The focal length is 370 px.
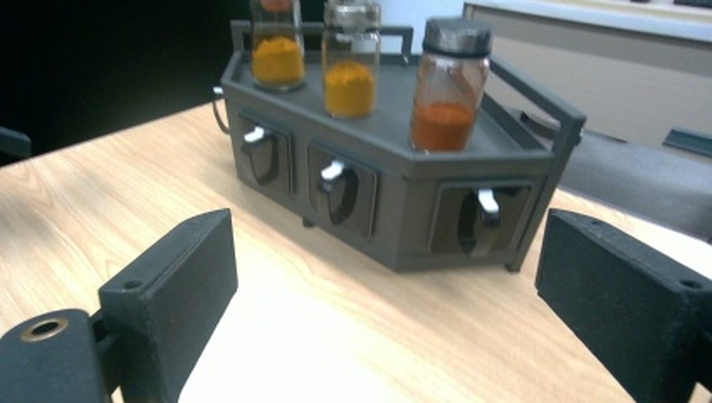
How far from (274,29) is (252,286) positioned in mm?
272

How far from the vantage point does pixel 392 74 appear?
1.688 ft

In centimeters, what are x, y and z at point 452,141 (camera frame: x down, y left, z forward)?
(-5.2, -8.4, 31.6)

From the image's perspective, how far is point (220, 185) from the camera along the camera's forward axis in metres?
0.478

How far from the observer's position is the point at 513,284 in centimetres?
36.6

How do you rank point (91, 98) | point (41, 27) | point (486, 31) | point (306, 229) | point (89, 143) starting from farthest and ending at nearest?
point (91, 98) > point (41, 27) > point (89, 143) > point (306, 229) > point (486, 31)

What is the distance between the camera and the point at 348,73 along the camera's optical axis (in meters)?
0.357

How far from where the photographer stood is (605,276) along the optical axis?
0.077m

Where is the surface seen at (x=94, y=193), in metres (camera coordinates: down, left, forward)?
(-0.010, 0.322, 0.449)

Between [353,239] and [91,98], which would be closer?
[353,239]

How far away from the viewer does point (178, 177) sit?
49.1 centimetres

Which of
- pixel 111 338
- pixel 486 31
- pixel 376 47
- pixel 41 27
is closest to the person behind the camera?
pixel 111 338

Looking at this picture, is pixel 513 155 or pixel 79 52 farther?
pixel 79 52

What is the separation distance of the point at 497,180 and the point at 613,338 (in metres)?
0.236

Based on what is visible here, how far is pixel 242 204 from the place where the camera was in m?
0.448

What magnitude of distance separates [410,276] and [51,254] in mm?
357

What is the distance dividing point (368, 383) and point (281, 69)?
1.088 feet

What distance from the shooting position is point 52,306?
0.309m

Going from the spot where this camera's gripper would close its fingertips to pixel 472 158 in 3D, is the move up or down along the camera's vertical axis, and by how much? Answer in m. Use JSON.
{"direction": "up", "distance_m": 0.040}

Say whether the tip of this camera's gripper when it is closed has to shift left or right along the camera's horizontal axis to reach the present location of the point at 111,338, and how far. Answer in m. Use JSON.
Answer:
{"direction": "left", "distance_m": 0.050}

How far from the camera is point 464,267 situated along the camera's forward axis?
381mm

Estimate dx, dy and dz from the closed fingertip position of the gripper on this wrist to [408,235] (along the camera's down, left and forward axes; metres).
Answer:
(0.024, -0.039, 0.216)

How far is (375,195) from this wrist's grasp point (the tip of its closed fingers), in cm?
19.8

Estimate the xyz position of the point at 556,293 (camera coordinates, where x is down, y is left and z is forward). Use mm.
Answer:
(23, -51, 92)

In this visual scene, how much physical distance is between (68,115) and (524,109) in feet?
5.877

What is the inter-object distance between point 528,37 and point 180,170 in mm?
1441
